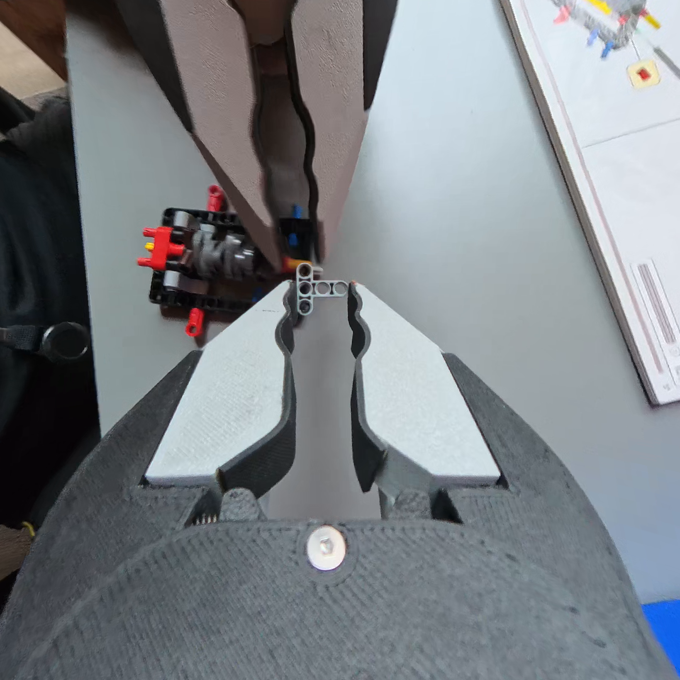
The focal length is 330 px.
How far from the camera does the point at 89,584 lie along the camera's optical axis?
0.163ft

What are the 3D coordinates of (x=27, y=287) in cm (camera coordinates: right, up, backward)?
(-21.5, 3.7, -21.7)

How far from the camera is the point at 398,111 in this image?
187 mm

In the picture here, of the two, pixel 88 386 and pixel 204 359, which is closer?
pixel 204 359

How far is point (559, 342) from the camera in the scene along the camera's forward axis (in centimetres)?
17.6

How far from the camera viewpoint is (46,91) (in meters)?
0.96

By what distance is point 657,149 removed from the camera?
17.3 centimetres

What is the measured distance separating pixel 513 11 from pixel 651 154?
109mm

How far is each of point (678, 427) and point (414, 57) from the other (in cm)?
23.8

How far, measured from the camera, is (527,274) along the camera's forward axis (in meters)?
0.18

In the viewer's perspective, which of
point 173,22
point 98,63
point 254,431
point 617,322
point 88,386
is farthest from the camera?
point 88,386

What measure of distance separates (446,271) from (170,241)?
14.7cm

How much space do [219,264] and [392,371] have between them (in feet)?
0.37

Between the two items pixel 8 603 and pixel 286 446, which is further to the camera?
pixel 286 446

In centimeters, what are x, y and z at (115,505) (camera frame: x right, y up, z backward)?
(-3.9, -2.9, -5.9)

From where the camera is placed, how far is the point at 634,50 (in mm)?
174

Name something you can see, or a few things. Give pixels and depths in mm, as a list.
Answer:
- open white instruction booklet (624,135): 174 mm

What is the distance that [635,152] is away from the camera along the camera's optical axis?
17.3cm
